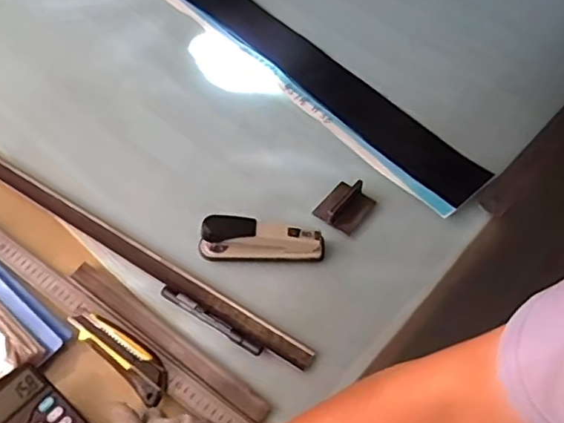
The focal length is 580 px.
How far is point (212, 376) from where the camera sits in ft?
2.09

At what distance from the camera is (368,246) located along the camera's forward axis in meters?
0.74

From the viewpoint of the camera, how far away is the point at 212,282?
703 mm

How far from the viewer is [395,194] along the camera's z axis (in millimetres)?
780

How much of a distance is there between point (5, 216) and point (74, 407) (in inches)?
11.29

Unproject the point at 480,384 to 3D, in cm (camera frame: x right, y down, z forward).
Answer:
(13.6, 11.8, 39.2)

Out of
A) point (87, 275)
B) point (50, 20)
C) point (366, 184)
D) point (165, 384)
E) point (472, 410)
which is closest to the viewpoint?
point (472, 410)

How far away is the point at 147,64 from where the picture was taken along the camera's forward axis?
0.91 m

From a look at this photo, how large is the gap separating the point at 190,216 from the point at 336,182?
204 mm

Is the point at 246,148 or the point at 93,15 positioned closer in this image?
the point at 246,148

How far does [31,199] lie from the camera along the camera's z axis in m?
0.77

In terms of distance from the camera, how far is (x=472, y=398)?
1.295 feet

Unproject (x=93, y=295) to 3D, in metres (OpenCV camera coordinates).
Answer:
(-0.219, 0.098, 0.688)

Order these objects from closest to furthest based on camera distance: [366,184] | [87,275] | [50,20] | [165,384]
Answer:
[165,384] < [87,275] < [366,184] < [50,20]

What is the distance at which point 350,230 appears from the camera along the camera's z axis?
747 mm

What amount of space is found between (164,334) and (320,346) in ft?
0.58

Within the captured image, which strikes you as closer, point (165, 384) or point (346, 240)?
point (165, 384)

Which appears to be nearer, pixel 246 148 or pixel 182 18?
pixel 246 148

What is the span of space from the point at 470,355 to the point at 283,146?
1.545 feet

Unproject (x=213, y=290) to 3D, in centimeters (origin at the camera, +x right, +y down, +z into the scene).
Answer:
(-8.1, 9.4, 69.6)

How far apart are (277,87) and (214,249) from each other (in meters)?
0.30

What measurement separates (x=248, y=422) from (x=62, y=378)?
207 millimetres

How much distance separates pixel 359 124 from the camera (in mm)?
956
